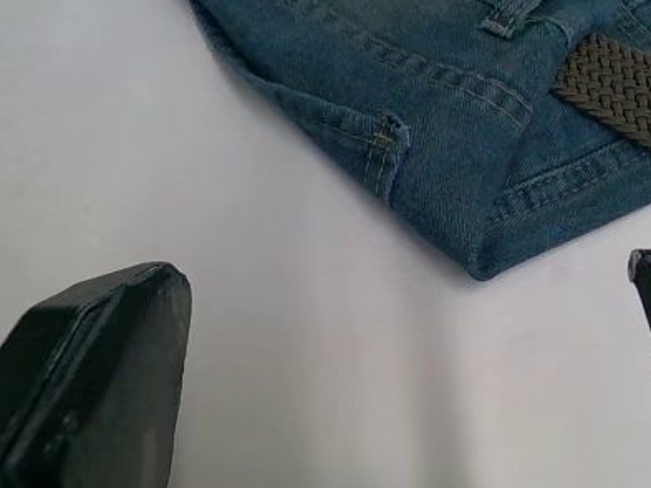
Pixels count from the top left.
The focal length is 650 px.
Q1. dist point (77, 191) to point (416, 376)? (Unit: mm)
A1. 118 mm.

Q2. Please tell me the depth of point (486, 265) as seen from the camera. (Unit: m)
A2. 0.193 m.

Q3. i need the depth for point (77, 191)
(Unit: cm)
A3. 20.5 cm.

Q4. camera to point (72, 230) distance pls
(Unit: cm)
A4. 19.8 cm.

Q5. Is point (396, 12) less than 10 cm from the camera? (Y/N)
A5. N.

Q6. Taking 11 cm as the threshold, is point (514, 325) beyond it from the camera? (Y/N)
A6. Y.

